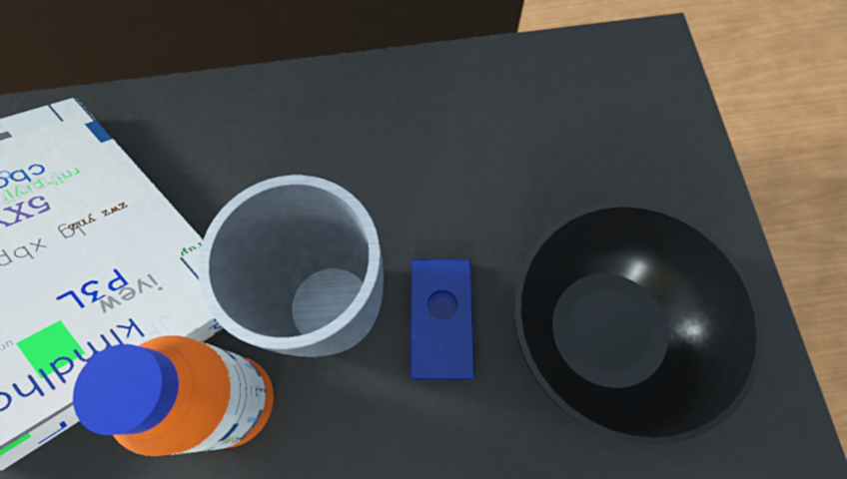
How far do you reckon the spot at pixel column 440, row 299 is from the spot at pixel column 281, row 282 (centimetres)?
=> ~8.6 cm
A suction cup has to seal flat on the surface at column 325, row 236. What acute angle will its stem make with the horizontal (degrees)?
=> ~7 degrees
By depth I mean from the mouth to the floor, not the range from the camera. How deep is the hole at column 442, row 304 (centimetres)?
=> ~0.6 cm
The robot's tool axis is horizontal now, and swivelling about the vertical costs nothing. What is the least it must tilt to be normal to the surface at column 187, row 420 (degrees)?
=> ~26 degrees
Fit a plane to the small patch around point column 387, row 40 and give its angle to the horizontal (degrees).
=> ~90 degrees
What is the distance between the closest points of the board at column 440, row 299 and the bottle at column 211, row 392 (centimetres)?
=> ~7.3 cm
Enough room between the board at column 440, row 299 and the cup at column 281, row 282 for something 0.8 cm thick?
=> yes
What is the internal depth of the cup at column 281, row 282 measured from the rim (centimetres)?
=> ~9.1 cm
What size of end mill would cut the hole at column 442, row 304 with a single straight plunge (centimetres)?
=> ~1.6 cm
